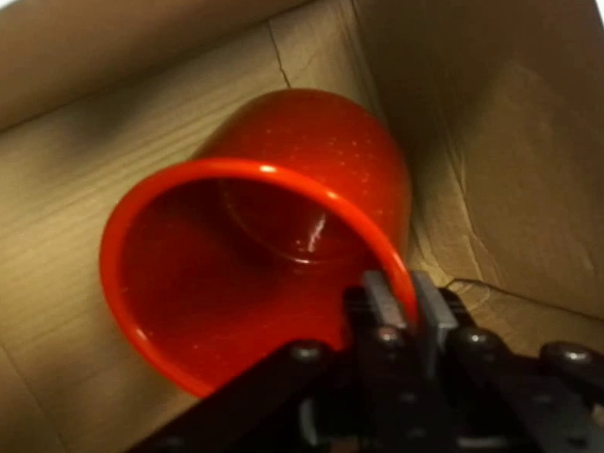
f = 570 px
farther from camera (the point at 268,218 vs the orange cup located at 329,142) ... The point at 268,218.
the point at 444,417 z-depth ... 94 millimeters.
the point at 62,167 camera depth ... 232 millimeters.
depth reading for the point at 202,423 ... 97 millimeters.
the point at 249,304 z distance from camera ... 210 millimeters.
